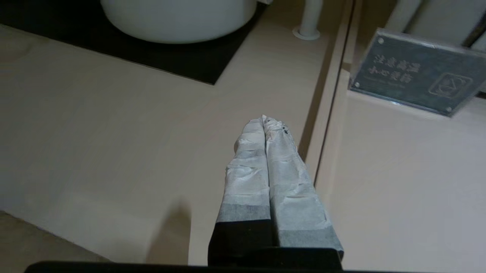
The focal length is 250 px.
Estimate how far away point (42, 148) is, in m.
0.322
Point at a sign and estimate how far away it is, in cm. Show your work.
Pixel: (415, 74)
Edges: (412, 107), (429, 41)
Apparent size = √((429 - 412)² + (107 - 41)²) = 68 px
True size ≈ 9.7 cm
Depth = focal length × true size / apparent size = 250 × 9.7 / 68 = 35.7 cm
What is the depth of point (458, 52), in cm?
31.0
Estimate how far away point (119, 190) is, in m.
0.292
